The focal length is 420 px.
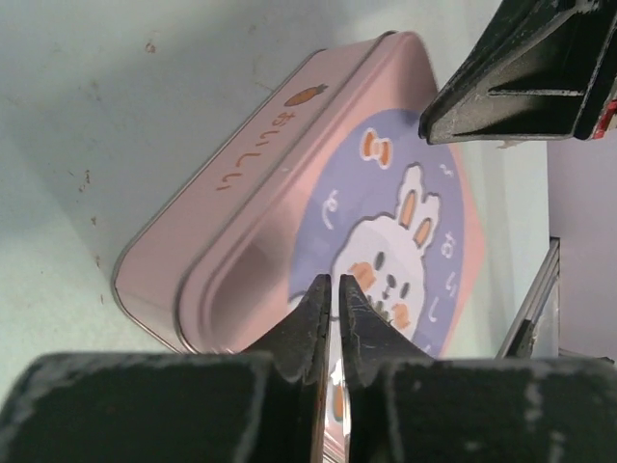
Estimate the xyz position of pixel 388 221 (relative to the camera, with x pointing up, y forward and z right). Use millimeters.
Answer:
(5, 202, 40)

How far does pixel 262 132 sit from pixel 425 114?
0.079 m

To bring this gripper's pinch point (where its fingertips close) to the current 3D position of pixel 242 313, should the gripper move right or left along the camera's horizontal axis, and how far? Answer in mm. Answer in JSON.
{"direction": "left", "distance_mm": 31}

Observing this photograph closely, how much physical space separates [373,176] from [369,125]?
0.023 meters

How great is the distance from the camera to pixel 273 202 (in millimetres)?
146

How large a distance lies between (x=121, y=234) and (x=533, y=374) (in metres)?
0.165

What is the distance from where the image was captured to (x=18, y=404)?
0.034 metres

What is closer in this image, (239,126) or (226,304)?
(226,304)

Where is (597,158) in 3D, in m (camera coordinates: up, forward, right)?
(0.118, 0.630, 0.466)

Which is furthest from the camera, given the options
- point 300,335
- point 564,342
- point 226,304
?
point 564,342

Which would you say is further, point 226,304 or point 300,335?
point 226,304

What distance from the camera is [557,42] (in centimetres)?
18.7

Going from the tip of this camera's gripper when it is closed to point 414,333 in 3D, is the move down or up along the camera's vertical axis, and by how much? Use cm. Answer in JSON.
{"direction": "down", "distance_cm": 4.0}

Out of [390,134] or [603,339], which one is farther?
[603,339]

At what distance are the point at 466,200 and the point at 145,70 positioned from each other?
19.9 centimetres

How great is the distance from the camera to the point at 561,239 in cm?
73.7

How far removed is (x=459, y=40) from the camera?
365mm

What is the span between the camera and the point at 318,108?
0.581 ft

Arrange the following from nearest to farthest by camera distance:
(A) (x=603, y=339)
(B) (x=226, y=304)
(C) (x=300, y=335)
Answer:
(C) (x=300, y=335) < (B) (x=226, y=304) < (A) (x=603, y=339)

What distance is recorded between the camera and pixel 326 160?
163 mm

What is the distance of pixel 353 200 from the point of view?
0.589 feet

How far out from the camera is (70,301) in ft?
0.519

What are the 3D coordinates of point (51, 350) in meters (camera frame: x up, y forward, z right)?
(-0.043, 0.155, -0.092)

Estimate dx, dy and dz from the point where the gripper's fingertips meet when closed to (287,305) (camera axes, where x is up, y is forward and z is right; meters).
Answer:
(-0.010, 0.007, -0.017)

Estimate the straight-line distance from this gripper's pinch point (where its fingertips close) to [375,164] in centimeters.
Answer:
6.6

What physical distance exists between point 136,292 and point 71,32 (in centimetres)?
9.3

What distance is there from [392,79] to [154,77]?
103 millimetres
